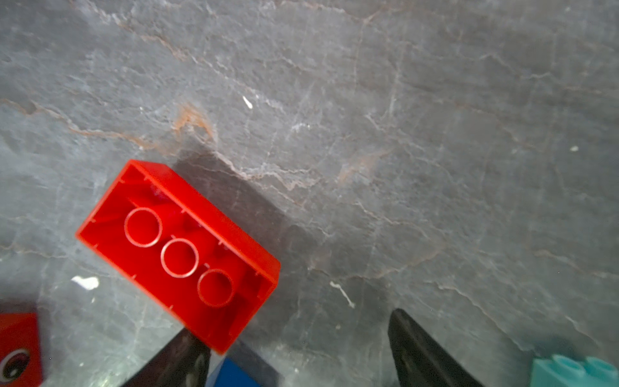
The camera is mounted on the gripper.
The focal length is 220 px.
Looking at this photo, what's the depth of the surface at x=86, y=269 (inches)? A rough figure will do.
About 4 in
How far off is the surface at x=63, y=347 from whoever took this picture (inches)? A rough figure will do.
About 4 in
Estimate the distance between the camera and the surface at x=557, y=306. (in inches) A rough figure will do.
About 4 in
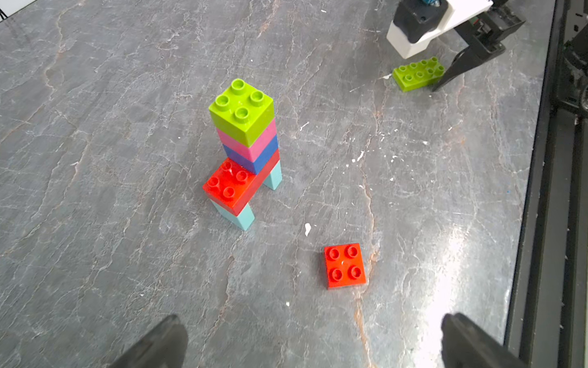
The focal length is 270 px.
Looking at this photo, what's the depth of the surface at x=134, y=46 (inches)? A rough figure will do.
About 15 in
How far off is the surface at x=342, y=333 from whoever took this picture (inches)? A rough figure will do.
About 9 in
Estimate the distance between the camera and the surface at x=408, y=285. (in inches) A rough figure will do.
About 10 in
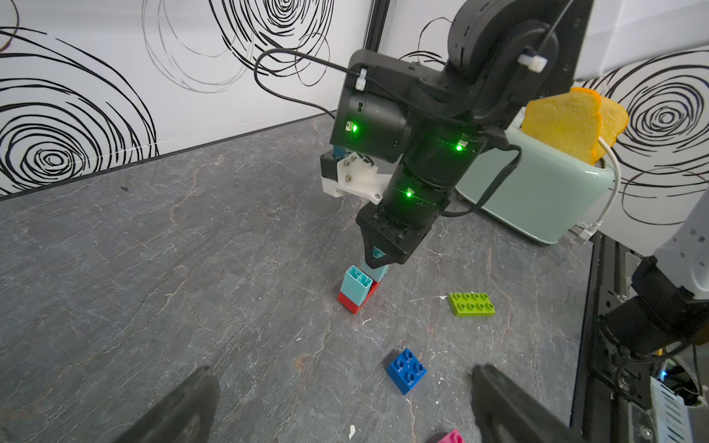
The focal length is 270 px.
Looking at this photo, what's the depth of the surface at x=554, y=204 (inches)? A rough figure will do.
About 20 in
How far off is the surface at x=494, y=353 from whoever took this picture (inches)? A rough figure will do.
About 15 in
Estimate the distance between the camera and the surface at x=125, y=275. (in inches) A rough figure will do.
About 13 in
